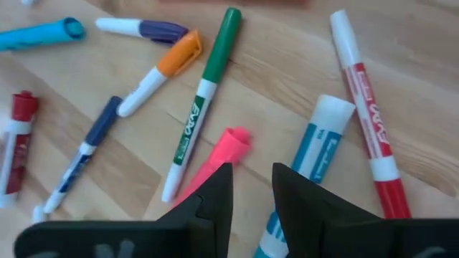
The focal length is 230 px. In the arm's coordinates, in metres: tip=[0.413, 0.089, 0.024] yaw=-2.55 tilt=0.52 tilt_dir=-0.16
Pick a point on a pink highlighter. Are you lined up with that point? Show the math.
Pink highlighter: at (232, 147)
Going straight down, the gripper lands at: (270, 159)
Gap right in the picture ≈ -0.020 m
Gap up in the picture ≈ 0.008 m
Picture right, in the arm's axes = (cos(yaw), sin(yaw)) = (cos(-2.55), sin(-2.55)) = (-0.830, -0.558)
Picture up, in the arm's axes = (-sin(yaw), cos(yaw)) = (0.558, -0.830)
Move = gap right × picture right + gap up × picture up = -0.020 × (-0.830, -0.558) + 0.008 × (0.558, -0.830) = (0.021, 0.005) m
New position = tip + move = (0.413, 0.089) + (0.021, 0.005) = (0.434, 0.094) m
Length of the move = √(0.021² + 0.005²) = 0.022 m
Lined up (within 0.02 m)? 0.022 ≥ 0.02, so no
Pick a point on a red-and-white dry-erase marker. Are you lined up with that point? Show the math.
Red-and-white dry-erase marker: at (386, 175)
Going straight down, the gripper lands at: (270, 159)
Gap right in the picture ≈ 0.059 m
Gap up in the picture ≈ -0.004 m
Picture right, in the arm's axes = (cos(yaw), sin(yaw)) = (cos(-2.55), sin(-2.55)) = (-0.830, -0.558)
Picture up, in the arm's axes = (-sin(yaw), cos(yaw)) = (0.558, -0.830)
Move = gap right × picture right + gap up × picture up = 0.059 × (-0.830, -0.558) + (-0.004) × (0.558, -0.830) = (-0.051, -0.030) m
New position = tip + move = (0.413, 0.089) + (-0.051, -0.030) = (0.362, 0.059) m
Length of the move = √((-0.051)² + (-0.030)²) = 0.059 m
Lined up (within 0.02 m)? 0.059 ≥ 0.02, so no
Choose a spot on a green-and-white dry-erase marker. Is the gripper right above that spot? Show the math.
Green-and-white dry-erase marker: at (216, 65)
Going straight down, the gripper lands at: (270, 159)
Gap right in the picture ≈ -0.033 m
Gap up in the picture ≈ 0.058 m
Picture right, in the arm's axes = (cos(yaw), sin(yaw)) = (cos(-2.55), sin(-2.55)) = (-0.830, -0.558)
Picture up, in the arm's axes = (-sin(yaw), cos(yaw)) = (0.558, -0.830)
Move = gap right × picture right + gap up × picture up = -0.033 × (-0.830, -0.558) + 0.058 × (0.558, -0.830) = (0.060, -0.030) m
New position = tip + move = (0.413, 0.089) + (0.060, -0.030) = (0.473, 0.059) m
Length of the move = √(0.060² + (-0.030)²) = 0.067 m
Lined up (within 0.02 m)? 0.067 ≥ 0.02, so no
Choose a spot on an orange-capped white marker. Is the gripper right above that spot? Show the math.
Orange-capped white marker: at (185, 50)
Going straight down, the gripper lands at: (270, 159)
Gap right in the picture ≈ -0.056 m
Gap up in the picture ≈ 0.071 m
Picture right, in the arm's axes = (cos(yaw), sin(yaw)) = (cos(-2.55), sin(-2.55)) = (-0.830, -0.558)
Picture up, in the arm's axes = (-sin(yaw), cos(yaw)) = (0.558, -0.830)
Move = gap right × picture right + gap up × picture up = -0.056 × (-0.830, -0.558) + 0.071 × (0.558, -0.830) = (0.086, -0.028) m
New position = tip + move = (0.413, 0.089) + (0.086, -0.028) = (0.499, 0.061) m
Length of the move = √(0.086² + (-0.028)²) = 0.090 m
Lined up (within 0.02 m)? 0.090 ≥ 0.02, so no
